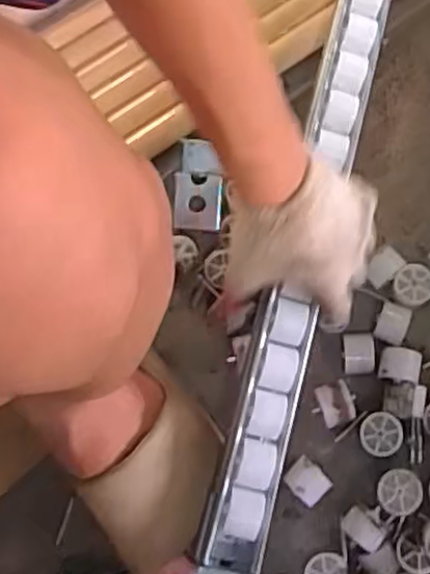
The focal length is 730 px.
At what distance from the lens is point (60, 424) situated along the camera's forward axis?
525mm

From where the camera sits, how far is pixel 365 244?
553mm

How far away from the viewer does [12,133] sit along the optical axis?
7.83 inches

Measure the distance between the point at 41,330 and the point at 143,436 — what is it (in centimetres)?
35.3

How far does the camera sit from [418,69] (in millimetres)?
685

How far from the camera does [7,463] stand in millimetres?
644

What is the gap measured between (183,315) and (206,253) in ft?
0.193

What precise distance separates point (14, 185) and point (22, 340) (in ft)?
0.155

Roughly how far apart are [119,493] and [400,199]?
13.83 inches

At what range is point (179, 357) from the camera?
644 millimetres

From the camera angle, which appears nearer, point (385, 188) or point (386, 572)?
point (386, 572)

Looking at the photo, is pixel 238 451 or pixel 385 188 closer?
pixel 238 451

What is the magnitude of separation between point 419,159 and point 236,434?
31.3cm

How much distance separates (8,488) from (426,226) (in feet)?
1.392

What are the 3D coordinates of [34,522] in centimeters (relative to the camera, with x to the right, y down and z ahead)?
(-14.5, 19.3, 63.3)

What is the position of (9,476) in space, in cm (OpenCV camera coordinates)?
(-16.8, 15.7, 64.2)

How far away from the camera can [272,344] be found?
0.561 meters

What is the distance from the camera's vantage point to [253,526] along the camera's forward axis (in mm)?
537

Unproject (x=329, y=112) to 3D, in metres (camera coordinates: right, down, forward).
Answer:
(0.095, -0.143, 0.586)

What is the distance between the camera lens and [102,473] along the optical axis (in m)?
0.547
